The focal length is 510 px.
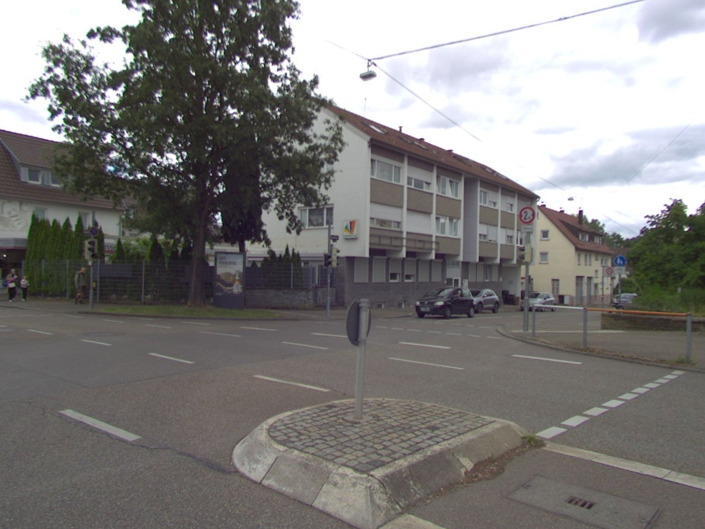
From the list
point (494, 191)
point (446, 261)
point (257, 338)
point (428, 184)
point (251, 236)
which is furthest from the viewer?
point (494, 191)

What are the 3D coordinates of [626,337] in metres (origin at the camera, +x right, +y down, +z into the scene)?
(7.76, 2.01, 14.63)

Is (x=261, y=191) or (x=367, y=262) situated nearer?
(x=261, y=191)

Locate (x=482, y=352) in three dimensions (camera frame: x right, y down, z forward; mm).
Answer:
(2972, 1955, 11714)

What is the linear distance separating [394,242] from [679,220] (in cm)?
1516

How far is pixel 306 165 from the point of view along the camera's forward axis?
20769 mm

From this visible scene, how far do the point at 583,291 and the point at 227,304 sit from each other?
53.5 m

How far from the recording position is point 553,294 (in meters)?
61.8

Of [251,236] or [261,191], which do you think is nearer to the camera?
[261,191]

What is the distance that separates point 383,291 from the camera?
33.9 metres

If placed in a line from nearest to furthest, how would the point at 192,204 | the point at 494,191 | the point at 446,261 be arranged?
the point at 192,204 < the point at 446,261 < the point at 494,191

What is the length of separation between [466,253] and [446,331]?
25.4 metres

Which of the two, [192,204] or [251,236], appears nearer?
[192,204]

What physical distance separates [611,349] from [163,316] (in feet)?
50.5

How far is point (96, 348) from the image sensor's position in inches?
409

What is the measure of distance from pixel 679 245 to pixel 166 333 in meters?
22.2

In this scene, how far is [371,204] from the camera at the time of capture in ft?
101

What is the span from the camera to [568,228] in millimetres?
64201

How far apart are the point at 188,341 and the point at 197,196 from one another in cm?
1036

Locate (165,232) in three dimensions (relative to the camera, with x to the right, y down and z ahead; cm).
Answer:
(-791, -132, 2126)

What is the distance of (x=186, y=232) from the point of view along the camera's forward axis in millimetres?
20171

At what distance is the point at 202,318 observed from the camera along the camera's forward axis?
19517 millimetres

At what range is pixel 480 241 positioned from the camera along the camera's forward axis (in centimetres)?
4263
